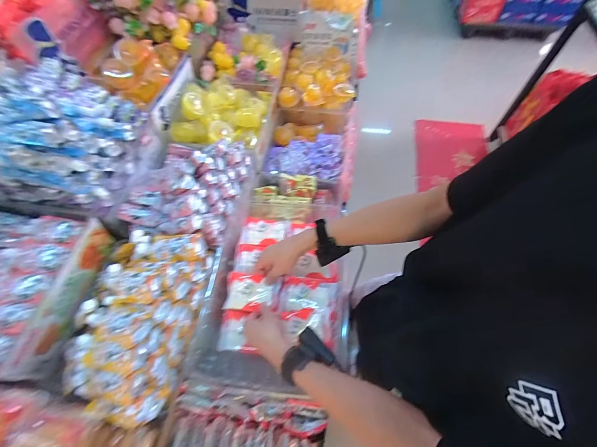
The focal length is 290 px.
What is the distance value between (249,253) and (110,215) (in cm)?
31.4

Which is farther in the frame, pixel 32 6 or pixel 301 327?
pixel 32 6

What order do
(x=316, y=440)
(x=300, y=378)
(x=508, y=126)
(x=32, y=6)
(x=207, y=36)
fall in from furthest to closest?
(x=508, y=126)
(x=207, y=36)
(x=32, y=6)
(x=316, y=440)
(x=300, y=378)

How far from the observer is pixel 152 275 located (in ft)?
1.606

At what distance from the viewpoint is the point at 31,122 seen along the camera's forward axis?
48.8 cm

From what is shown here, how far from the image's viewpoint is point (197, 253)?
22.20 inches

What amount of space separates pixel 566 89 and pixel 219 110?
1789mm

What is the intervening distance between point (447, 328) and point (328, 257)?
0.232m

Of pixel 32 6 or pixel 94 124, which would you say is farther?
pixel 32 6

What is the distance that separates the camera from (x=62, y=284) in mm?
531

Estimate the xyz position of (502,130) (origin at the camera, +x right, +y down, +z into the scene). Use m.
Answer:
(1.254, -0.574, 1.778)

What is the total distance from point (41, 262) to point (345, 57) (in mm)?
1108

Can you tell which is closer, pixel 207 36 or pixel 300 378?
pixel 300 378

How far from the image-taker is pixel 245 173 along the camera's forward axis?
752mm

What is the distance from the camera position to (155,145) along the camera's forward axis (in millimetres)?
747

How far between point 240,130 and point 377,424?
770mm

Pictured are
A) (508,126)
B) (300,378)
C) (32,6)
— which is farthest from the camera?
(508,126)

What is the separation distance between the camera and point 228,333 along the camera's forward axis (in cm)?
58.0

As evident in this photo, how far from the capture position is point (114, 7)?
2.605 feet

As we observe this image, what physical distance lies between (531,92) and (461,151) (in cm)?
44.7

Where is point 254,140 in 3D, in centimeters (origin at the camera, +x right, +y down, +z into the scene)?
(-12.2, -23.2, 80.7)

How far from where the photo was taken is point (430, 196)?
0.457m

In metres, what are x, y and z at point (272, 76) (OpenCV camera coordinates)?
(-0.086, -0.482, 0.948)
